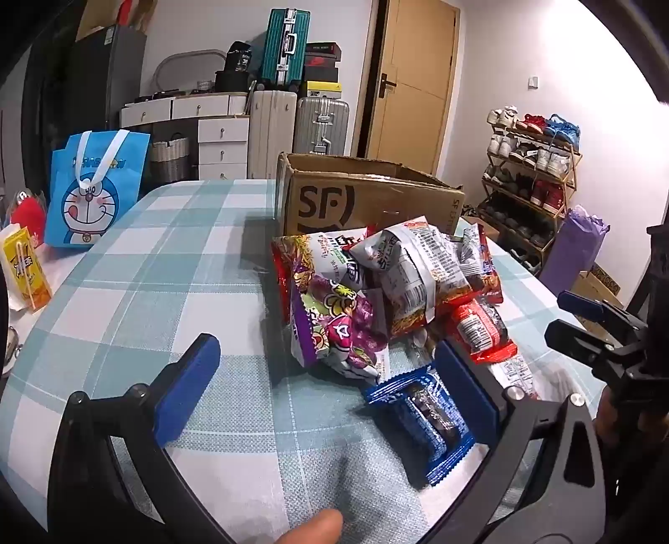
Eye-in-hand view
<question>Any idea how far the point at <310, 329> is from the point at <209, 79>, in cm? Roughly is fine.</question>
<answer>232 centimeters.</answer>
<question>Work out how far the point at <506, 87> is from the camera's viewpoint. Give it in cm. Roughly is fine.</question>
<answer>144 centimeters.</answer>
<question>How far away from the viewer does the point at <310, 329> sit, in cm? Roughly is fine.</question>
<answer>17 centimeters.</answer>
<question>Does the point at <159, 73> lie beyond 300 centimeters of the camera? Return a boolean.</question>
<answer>False</answer>
